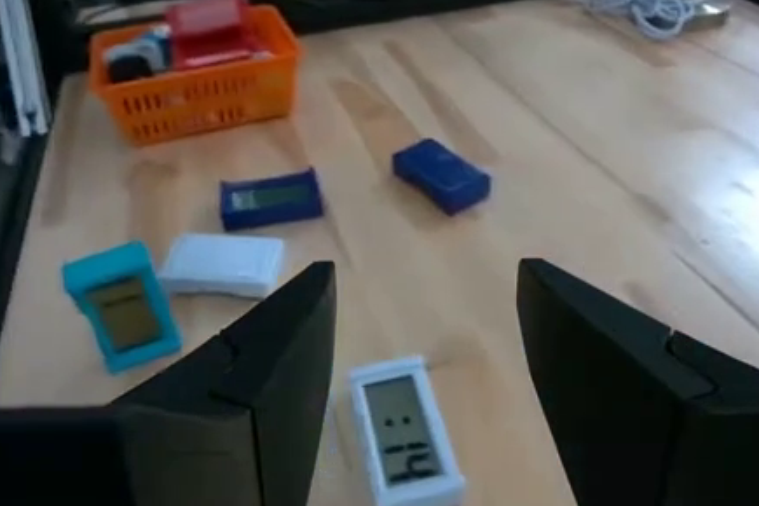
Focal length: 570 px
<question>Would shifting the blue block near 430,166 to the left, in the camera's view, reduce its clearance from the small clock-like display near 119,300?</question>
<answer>yes</answer>
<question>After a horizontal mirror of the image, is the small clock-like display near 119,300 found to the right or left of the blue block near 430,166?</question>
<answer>right</answer>
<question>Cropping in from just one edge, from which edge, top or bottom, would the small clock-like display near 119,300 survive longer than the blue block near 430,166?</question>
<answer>top</answer>
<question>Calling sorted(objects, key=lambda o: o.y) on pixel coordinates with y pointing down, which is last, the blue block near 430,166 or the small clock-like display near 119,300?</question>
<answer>the small clock-like display</answer>
